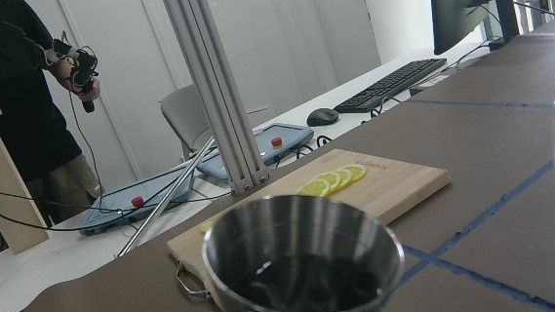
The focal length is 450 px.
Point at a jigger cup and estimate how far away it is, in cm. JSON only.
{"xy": [295, 297], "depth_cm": 20.1}
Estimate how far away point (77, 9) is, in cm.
241.3
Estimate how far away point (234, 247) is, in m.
0.204
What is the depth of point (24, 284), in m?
0.997
